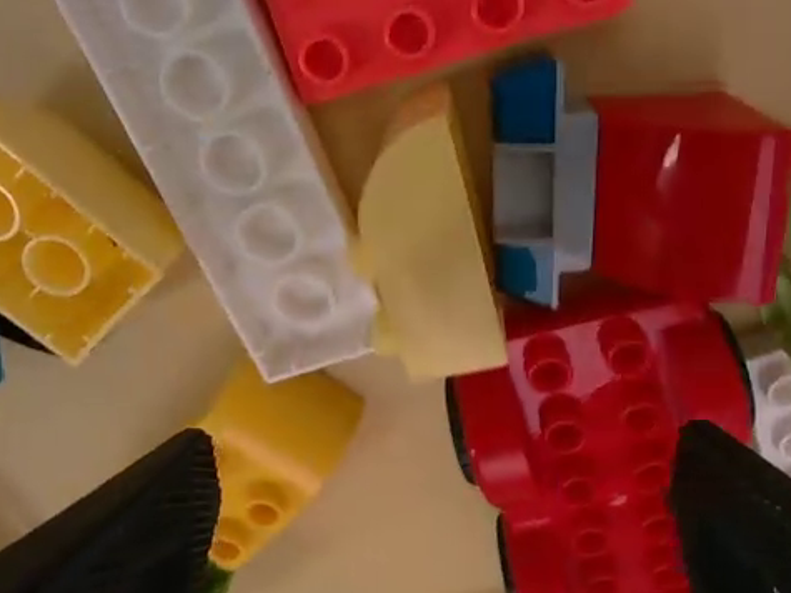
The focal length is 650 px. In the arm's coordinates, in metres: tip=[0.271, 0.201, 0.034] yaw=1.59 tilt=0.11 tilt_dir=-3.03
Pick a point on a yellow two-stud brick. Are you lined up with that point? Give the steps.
Yellow two-stud brick: at (39, 222)
Going straight down, the gripper lands at: (448, 344)
Gap right in the picture ≈ -0.081 m
Gap up in the picture ≈ 0.023 m
Picture right, in the arm's axes = (cos(yaw), sin(yaw)) = (cos(1.59), sin(1.59)) = (-0.019, 1.000)
Picture up, in the arm's axes = (-sin(yaw), cos(yaw)) = (-1.000, -0.019)
Move = gap right * picture right + gap up * picture up = -0.081 * (-0.019, 1.000) + 0.023 * (-1.000, -0.019) = (-0.021, -0.081) m
New position = tip + move = (0.271, 0.201) + (-0.021, -0.081) = (0.250, 0.120) m
Length of the move = sqrt((-0.021)^2 + (-0.081)^2) = 0.084 m
Lined up (within 0.02 m)? 0.084 >= 0.02, so no
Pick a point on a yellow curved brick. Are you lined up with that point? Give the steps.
Yellow curved brick: at (430, 239)
Going straight down, the gripper lands at: (448, 344)
Gap right in the picture ≈ -0.004 m
Gap up in the picture ≈ 0.022 m
Picture right, in the arm's axes = (cos(yaw), sin(yaw)) = (cos(1.59), sin(1.59)) = (-0.019, 1.000)
Picture up, in the arm's axes = (-sin(yaw), cos(yaw)) = (-1.000, -0.019)
Move = gap right * picture right + gap up * picture up = -0.004 * (-0.019, 1.000) + 0.022 * (-1.000, -0.019) = (-0.022, -0.004) m
New position = tip + move = (0.271, 0.201) + (-0.022, -0.004) = (0.249, 0.197) m
Length of the move = sqrt((-0.022)^2 + (-0.004)^2) = 0.022 m
Lined up (within 0.02 m)? 0.022 >= 0.02, so no
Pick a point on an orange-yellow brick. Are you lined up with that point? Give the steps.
Orange-yellow brick: at (277, 453)
Going straight down, the gripper lands at: (448, 344)
Gap right in the picture ≈ -0.042 m
Gap up in the picture ≈ -0.038 m
Picture right, in the arm's axes = (cos(yaw), sin(yaw)) = (cos(1.59), sin(1.59)) = (-0.019, 1.000)
Picture up, in the arm's axes = (-sin(yaw), cos(yaw)) = (-1.000, -0.019)
Move = gap right * picture right + gap up * picture up = -0.042 * (-0.019, 1.000) + (-0.038) * (-1.000, -0.019) = (0.039, -0.041) m
New position = tip + move = (0.271, 0.201) + (0.039, -0.041) = (0.310, 0.160) m
Length of the move = sqrt(0.039^2 + (-0.041)^2) = 0.057 m
Lined up (within 0.02 m)? 0.057 >= 0.02, so no
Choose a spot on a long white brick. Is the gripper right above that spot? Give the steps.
Long white brick: at (205, 120)
Going straight down, the gripper lands at: (448, 344)
Gap right in the picture ≈ -0.049 m
Gap up in the picture ≈ 0.041 m
Picture right, in the arm's axes = (cos(yaw), sin(yaw)) = (cos(1.59), sin(1.59)) = (-0.019, 1.000)
Picture up, in the arm's axes = (-sin(yaw), cos(yaw)) = (-1.000, -0.019)
Move = gap right * picture right + gap up * picture up = -0.049 * (-0.019, 1.000) + 0.041 * (-1.000, -0.019) = (-0.040, -0.050) m
New position = tip + move = (0.271, 0.201) + (-0.040, -0.050) = (0.231, 0.151) m
Length of the move = sqrt((-0.040)^2 + (-0.050)^2) = 0.064 m
Lined up (within 0.02 m)? 0.064 >= 0.02, so no
